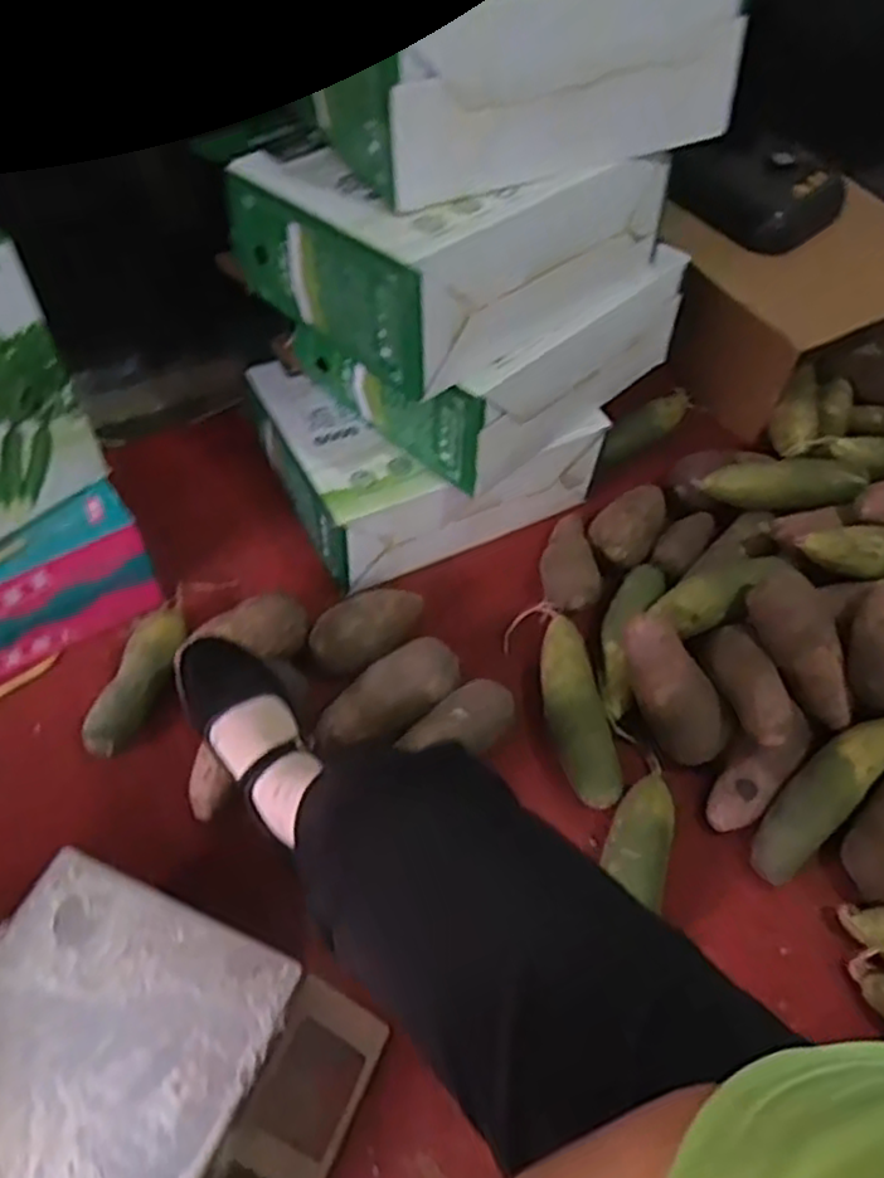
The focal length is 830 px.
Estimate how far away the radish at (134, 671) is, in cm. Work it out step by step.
Edge pixels: (177, 604), (95, 756)
Real span ≈ 18.1 cm
Apparent span = √((177 - 95)² + (756 - 604)²) = 173 px
Depth = focal length · real span / apparent span = 830 · 18.1 / 173 = 86.8 cm
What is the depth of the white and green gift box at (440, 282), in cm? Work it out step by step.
Edge pixels: (232, 237), (654, 254)
Real span ≈ 42.6 cm
Apparent span = √((654 - 232)² + (254 - 237)²) = 422 px
Depth = focal length · real span / apparent span = 830 · 42.6 / 422 = 83.8 cm
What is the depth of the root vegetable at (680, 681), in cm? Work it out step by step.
Edge pixels: (636, 617), (711, 761)
Real span ≈ 16.2 cm
Apparent span = √((711 - 636)² + (761 - 617)²) = 162 px
Depth = focal length · real span / apparent span = 830 · 16.2 / 162 = 83.0 cm
